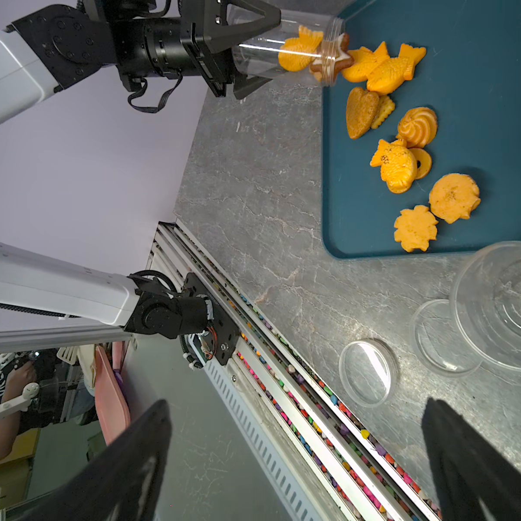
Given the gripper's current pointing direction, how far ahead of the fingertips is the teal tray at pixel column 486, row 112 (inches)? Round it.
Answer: Something like 9 inches.
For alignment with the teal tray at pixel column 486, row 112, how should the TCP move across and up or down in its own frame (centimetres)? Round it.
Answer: Move 17 centimetres to the right and 8 centimetres up.
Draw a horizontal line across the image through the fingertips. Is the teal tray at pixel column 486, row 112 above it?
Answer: Yes.
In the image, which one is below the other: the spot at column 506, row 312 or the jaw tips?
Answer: The jaw tips appear below the spot at column 506, row 312 in the image.
